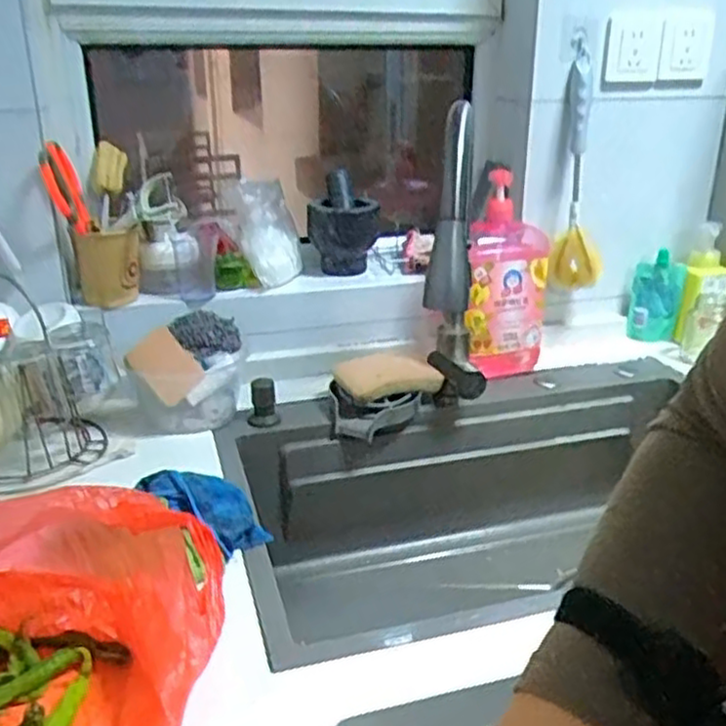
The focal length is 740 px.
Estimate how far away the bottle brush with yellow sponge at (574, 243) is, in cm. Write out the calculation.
Edge pixels: (578, 46), (578, 289)
Real size ≈ 34.5 cm
Size in the image = 289 - 46 = 243 px
Distance from the camera = focal length * real size / size in the image = 740 * 34.5 / 243 = 105.1 cm
